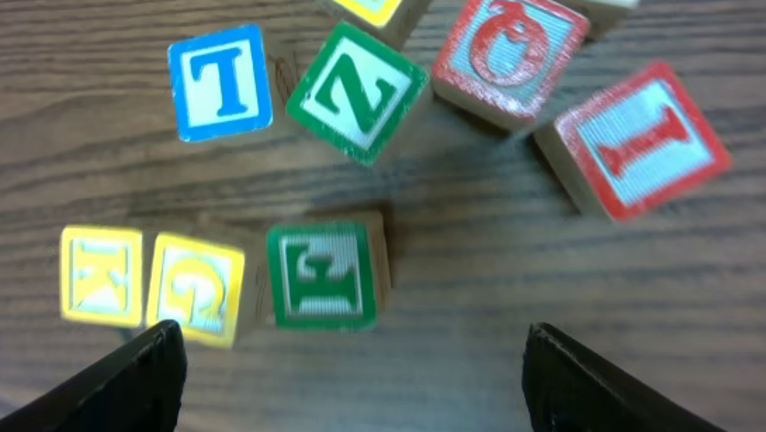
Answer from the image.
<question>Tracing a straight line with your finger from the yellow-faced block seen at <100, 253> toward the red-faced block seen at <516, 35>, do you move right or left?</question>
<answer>Right</answer>
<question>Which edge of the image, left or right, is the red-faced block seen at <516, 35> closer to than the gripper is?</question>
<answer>Right</answer>
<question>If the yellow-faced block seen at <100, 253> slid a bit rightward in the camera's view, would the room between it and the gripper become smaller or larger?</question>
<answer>Smaller</answer>
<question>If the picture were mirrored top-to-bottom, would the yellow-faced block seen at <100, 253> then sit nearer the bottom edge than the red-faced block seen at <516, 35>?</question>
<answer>No</answer>
